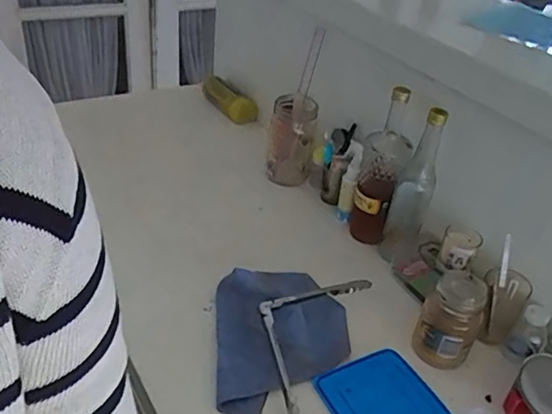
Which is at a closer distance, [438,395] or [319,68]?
[438,395]

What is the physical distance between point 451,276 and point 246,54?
2.362 feet

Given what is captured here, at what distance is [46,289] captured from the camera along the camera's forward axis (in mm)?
244

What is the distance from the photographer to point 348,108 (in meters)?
1.044

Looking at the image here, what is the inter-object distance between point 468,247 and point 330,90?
439 millimetres

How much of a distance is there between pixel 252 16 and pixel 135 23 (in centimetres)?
98.5

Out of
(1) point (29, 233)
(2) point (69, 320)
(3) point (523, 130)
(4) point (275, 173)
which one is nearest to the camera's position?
(1) point (29, 233)

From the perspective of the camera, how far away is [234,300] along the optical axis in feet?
2.561

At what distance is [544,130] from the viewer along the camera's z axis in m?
0.680

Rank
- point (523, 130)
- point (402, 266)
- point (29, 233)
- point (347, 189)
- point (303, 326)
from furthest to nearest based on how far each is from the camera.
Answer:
point (347, 189) > point (402, 266) > point (303, 326) > point (523, 130) > point (29, 233)

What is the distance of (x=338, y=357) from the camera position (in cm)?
75.3

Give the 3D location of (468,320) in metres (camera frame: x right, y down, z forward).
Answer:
(0.249, 0.147, 0.700)

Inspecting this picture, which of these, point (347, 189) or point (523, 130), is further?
point (347, 189)

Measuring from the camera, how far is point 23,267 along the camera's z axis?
232 mm

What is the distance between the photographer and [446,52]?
75.4 cm

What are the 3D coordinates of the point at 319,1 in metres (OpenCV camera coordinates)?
(0.080, -0.379, 1.002)

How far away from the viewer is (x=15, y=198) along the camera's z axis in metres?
0.224

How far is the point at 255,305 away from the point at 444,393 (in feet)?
0.936

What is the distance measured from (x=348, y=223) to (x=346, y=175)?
0.284 ft

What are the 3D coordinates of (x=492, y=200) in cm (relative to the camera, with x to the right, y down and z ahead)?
(31.4, -1.0, 78.5)

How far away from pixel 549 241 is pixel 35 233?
0.682 m

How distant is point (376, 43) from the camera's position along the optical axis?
870mm

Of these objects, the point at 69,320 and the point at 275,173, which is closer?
the point at 69,320
